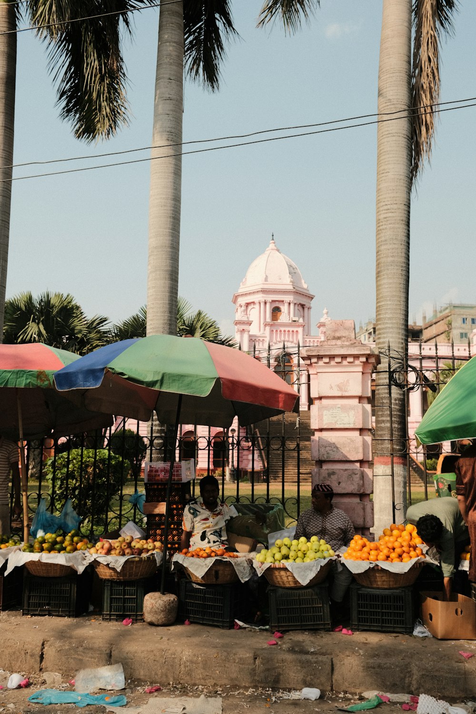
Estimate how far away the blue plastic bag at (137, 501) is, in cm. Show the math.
Edges: (142, 492), (142, 513)
True span ≈ 26.6 cm
Span in pixels = 513 - 492 = 21 px
Focal length ≈ 610 px
Distance = focal length * true span / span in pixels = 610 * 26.6 / 21 = 772.7 cm
